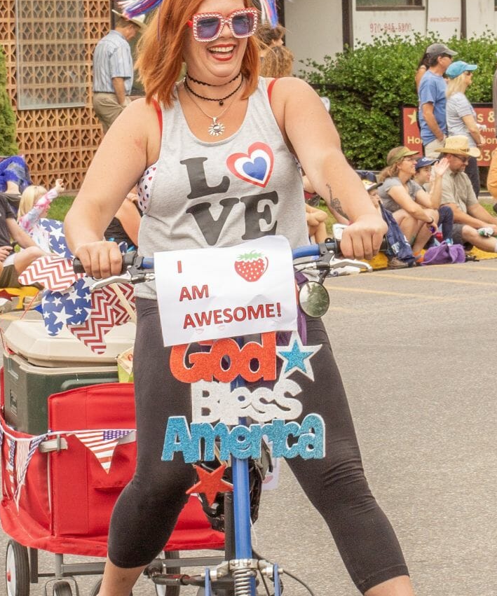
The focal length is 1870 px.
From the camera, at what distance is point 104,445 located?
5.04 meters

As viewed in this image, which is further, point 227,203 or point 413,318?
point 413,318

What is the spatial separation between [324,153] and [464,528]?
8.56ft

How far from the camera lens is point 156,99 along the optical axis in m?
4.53

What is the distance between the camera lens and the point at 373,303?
13070 mm

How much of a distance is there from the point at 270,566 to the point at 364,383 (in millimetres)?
5447

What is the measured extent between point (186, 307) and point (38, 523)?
49.2 inches

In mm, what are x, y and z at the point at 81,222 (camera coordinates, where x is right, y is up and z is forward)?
(-392, 178, 4390)

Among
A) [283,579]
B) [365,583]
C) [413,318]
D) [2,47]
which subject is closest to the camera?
[365,583]

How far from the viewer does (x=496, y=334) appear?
447 inches

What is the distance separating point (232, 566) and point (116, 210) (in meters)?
0.91

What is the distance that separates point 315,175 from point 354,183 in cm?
9

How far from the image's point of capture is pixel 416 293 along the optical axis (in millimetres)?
13646

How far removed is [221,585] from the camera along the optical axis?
4454 mm

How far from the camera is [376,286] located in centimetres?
1419

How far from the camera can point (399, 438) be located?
326 inches

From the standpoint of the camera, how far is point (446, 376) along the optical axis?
9860mm

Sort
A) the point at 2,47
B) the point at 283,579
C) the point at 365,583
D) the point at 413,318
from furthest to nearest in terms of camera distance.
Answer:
the point at 2,47
the point at 413,318
the point at 283,579
the point at 365,583

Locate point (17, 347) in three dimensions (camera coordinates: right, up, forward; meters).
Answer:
(-0.67, -0.14, 5.39)

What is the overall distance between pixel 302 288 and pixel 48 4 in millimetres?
17881

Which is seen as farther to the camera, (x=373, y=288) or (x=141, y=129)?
(x=373, y=288)

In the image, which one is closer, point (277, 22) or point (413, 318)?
point (277, 22)

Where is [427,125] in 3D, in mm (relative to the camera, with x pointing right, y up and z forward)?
(1744, 1683, 18223)
